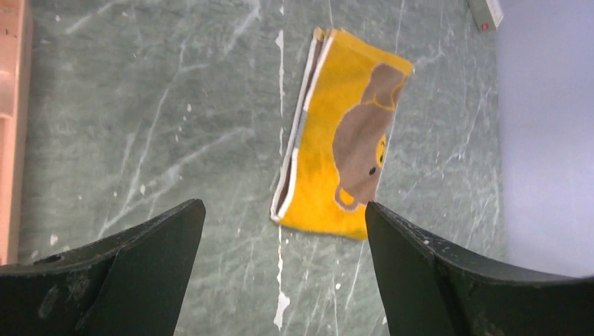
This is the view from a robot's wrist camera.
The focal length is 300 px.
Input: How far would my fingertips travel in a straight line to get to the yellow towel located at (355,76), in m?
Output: 0.267
